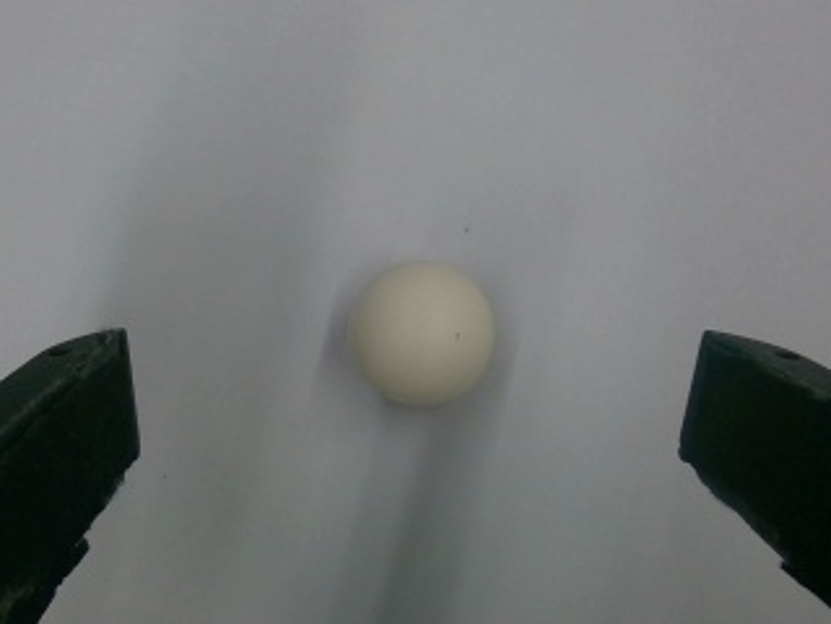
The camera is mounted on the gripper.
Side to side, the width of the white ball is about 3.8 cm.
